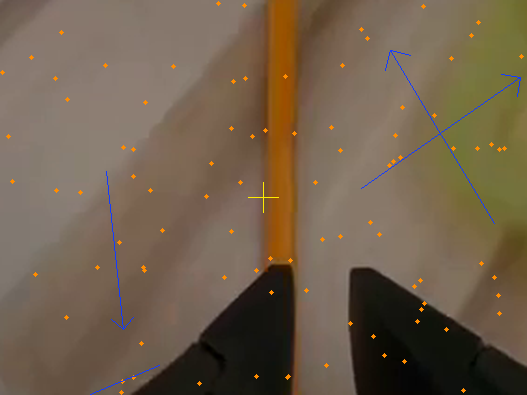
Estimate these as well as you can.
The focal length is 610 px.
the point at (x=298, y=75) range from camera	168 millimetres.
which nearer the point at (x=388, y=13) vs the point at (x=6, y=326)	The point at (x=6, y=326).
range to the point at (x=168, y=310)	147 millimetres.
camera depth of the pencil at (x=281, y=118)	161 millimetres.
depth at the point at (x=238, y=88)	165 millimetres.
